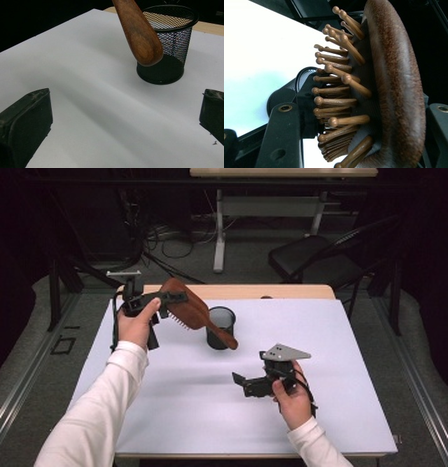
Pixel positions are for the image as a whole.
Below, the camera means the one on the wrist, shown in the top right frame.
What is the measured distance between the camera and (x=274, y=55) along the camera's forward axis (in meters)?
0.332

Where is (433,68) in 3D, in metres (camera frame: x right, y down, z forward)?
(0.732, -0.113, 1.090)

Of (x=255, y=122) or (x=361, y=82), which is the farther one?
(x=255, y=122)

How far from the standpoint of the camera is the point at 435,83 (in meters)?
1.080

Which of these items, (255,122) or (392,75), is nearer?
(392,75)

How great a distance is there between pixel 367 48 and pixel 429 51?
49.39 inches

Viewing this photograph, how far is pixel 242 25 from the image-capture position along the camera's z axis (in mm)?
306

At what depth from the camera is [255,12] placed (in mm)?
366

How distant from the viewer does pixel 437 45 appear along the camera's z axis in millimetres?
1059

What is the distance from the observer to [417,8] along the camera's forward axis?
111.5 centimetres

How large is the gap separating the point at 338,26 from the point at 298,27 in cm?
70.1

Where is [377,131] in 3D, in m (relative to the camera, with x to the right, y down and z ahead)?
(0.018, 0.021, 0.065)

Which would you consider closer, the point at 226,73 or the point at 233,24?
the point at 226,73

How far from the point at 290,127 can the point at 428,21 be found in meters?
1.332

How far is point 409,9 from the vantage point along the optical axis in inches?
45.61

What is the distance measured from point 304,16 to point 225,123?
75.9 cm

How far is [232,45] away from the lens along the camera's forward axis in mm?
275

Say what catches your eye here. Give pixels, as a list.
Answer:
- bristles (336, 97)
